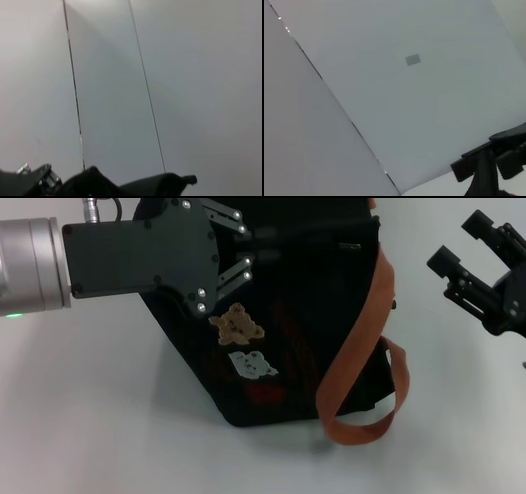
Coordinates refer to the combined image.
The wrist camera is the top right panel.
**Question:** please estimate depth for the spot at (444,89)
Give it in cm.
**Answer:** 82.3 cm

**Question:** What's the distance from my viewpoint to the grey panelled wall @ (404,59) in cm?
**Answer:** 81.4 cm

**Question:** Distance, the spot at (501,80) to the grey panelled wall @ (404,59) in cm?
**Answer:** 21.5 cm

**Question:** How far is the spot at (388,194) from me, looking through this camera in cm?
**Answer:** 88.0 cm

